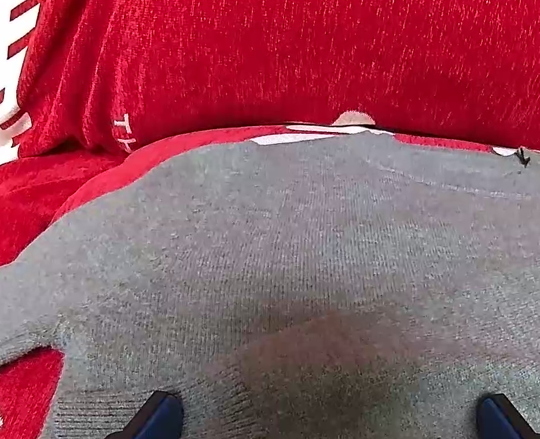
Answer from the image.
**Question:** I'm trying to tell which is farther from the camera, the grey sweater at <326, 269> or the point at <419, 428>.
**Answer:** The grey sweater at <326, 269> is the farther one.

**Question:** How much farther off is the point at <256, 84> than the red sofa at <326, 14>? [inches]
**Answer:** 2.2 inches, approximately.

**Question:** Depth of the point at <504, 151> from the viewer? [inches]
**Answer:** Somewhere near 10.6 inches.

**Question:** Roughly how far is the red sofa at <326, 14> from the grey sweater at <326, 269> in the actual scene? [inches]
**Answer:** About 8.3 inches, straight-line.

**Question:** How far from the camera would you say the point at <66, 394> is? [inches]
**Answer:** The depth is 4.2 inches.

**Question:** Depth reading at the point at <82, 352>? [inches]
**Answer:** I'd estimate 4.8 inches.

